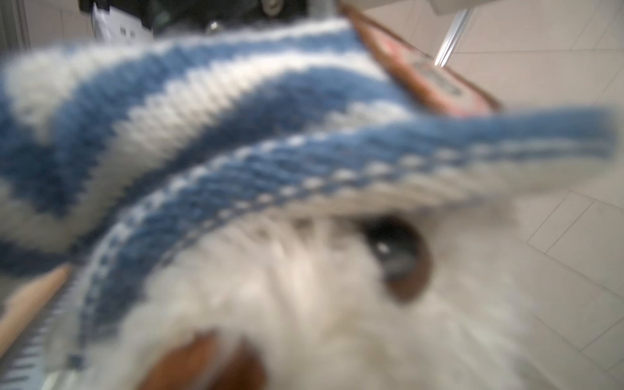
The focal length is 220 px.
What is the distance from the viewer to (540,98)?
0.528 metres

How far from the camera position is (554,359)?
46.6cm

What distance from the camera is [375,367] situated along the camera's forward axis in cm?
5.0

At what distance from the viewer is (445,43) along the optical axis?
0.720 meters

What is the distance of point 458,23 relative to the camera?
69.5cm

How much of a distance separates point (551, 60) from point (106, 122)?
0.852 meters

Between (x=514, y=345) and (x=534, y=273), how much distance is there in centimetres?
16.9

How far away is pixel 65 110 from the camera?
0.042m

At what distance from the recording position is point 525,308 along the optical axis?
20.26 inches

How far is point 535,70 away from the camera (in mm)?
541

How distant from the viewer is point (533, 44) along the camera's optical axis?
0.551 metres

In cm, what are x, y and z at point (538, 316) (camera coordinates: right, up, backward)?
(54.1, -22.4, -49.5)

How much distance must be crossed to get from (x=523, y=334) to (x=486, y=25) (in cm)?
79.2

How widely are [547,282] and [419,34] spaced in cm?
72.6

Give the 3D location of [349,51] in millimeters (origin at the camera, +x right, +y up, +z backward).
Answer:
(10, 29, -43)

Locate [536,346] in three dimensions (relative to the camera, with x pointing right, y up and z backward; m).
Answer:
(0.532, -0.286, -0.490)

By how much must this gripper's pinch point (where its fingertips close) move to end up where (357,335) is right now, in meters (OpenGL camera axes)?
(0.014, 0.023, 0.044)

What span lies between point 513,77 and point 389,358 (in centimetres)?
83.8

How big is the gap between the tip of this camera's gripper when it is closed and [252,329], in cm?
5.6
